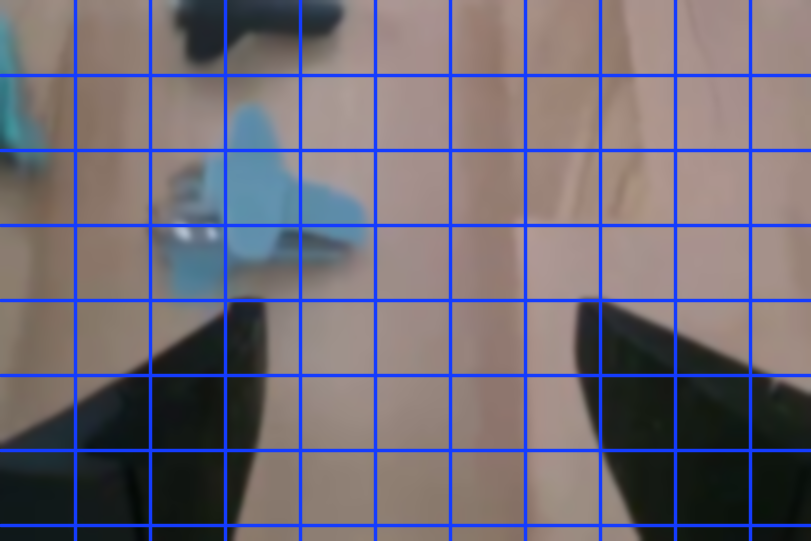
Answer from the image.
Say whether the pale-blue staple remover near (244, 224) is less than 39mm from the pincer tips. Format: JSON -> {"answer": false}
